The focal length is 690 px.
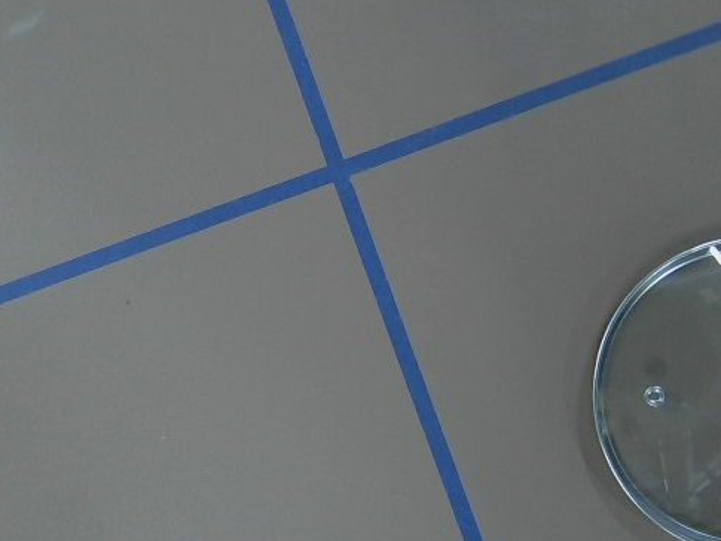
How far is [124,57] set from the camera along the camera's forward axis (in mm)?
407

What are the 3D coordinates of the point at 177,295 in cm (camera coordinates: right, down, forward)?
(-10.6, 1.4, 39.9)

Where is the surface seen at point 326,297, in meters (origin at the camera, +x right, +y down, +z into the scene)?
(-0.020, 0.016, 0.398)

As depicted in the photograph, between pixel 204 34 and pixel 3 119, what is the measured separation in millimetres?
129

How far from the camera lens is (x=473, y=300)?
39.8cm

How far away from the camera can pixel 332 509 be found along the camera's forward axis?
391 millimetres

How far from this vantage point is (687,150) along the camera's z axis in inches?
15.82

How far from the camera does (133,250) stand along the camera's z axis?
0.400 metres

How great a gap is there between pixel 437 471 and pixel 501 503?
0.040 m

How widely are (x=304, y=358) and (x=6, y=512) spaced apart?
196 mm

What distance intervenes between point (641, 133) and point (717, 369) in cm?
14.1

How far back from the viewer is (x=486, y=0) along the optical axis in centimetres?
40.7

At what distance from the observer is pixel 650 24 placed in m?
0.406

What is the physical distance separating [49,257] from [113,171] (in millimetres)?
63

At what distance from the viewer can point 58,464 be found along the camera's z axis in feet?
1.290

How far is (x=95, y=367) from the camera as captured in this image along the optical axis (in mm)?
396

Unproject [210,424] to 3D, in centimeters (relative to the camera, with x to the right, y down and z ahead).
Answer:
(-8.7, 8.9, 39.4)

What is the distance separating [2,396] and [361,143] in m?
0.257
